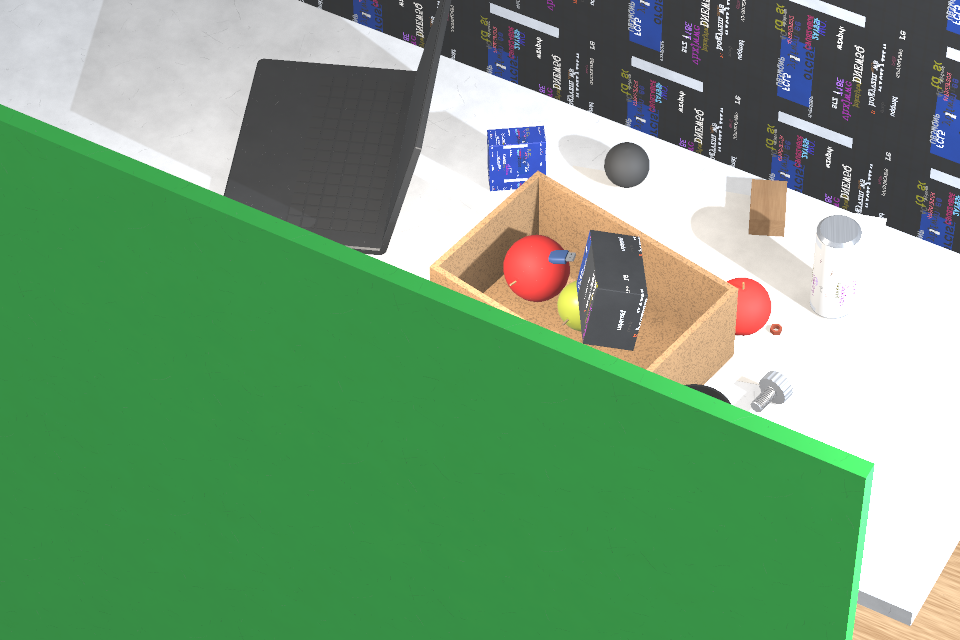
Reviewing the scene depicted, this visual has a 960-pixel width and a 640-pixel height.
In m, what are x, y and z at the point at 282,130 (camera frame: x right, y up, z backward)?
(-0.250, 0.240, -3.959)

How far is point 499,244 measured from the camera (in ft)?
12.32

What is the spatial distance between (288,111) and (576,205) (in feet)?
1.49

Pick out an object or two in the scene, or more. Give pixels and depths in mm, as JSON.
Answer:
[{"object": "bolt", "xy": [772, 390], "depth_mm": 3650}, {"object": "box", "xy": [515, 156], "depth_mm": 3857}]

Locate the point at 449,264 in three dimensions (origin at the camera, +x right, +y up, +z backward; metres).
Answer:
(-0.036, 0.065, -3.678)

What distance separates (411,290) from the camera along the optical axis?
3.10 meters

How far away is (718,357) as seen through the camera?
3.68 metres

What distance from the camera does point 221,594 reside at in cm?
373.1

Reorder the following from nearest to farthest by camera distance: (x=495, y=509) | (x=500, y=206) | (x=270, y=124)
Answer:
(x=495, y=509), (x=500, y=206), (x=270, y=124)

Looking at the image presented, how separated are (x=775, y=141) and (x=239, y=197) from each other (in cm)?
81.3

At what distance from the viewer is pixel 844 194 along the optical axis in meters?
4.29

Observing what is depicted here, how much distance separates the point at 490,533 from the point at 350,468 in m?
0.17

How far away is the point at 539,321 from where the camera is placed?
12.318 ft

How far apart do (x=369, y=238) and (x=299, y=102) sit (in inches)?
10.01

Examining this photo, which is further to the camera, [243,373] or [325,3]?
[325,3]

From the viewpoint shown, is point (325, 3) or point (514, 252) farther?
point (325, 3)

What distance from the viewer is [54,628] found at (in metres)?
4.02

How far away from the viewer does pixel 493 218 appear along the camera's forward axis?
370.9 cm
